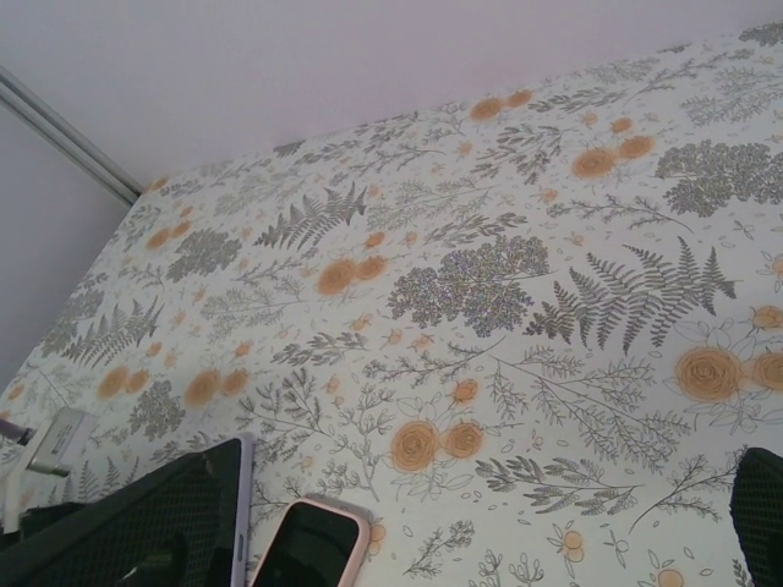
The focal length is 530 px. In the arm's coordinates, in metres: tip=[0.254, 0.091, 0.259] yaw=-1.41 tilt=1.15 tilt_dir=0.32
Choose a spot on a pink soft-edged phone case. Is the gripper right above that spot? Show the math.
Pink soft-edged phone case: pixel (357, 555)
Spot straight below the gripper: below the picture
Offset right in the picture ≈ -0.181 m
Offset up in the picture ≈ 0.053 m
Picture right, in the arm's axes = (cos(yaw), sin(yaw)) = (cos(-1.41), sin(-1.41)) = (0.160, -0.987)
Picture up, in the arm's axes = (-sin(yaw), cos(yaw)) = (0.987, 0.160)
Move = offset right × picture right + offset up × picture up = -0.181 × (0.160, -0.987) + 0.053 × (0.987, 0.160) = (0.023, 0.187) m
Goal = tip + move = (0.254, 0.091) + (0.023, 0.187) = (0.277, 0.278) m
Length of the move = √(0.023² + 0.187²) = 0.188 m
Lined up (within 0.02 m)? 0.188 ≥ 0.02, so no
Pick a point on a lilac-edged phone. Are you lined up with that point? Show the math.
Lilac-edged phone: pixel (231, 453)
Spot straight below the gripper: below the picture
Offset right in the picture ≈ -0.313 m
Offset up in the picture ≈ 0.139 m
Picture right, in the arm's axes = (cos(yaw), sin(yaw)) = (cos(-1.41), sin(-1.41)) = (0.160, -0.987)
Picture up, in the arm's axes = (-sin(yaw), cos(yaw)) = (0.987, 0.160)
Move = offset right × picture right + offset up × picture up = -0.313 × (0.160, -0.987) + 0.139 × (0.987, 0.160) = (0.087, 0.331) m
Goal = tip + move = (0.254, 0.091) + (0.087, 0.331) = (0.341, 0.422) m
Length of the move = √(0.087² + 0.331²) = 0.342 m
Lined up (within 0.02 m)? 0.342 ≥ 0.02, so no
